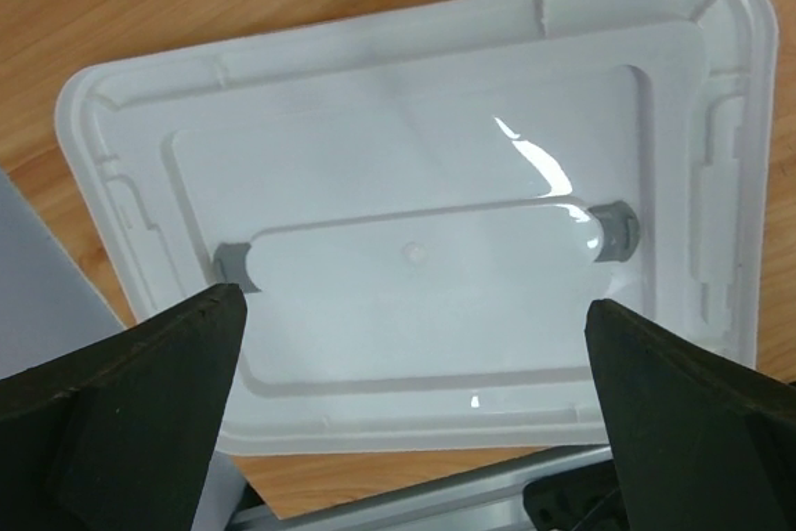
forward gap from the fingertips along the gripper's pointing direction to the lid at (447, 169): 107 mm.
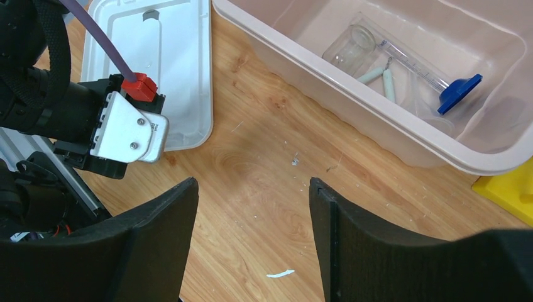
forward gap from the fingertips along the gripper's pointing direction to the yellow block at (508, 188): 71 mm.
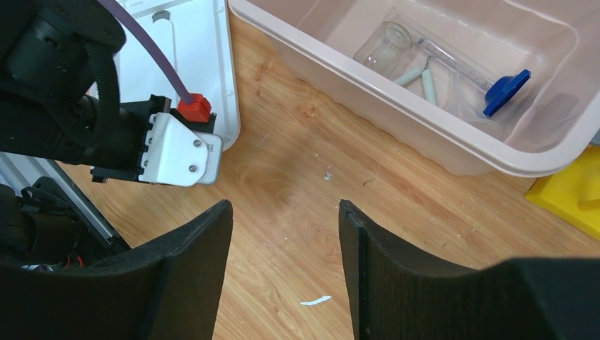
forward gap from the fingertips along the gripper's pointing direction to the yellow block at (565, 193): 87 mm.
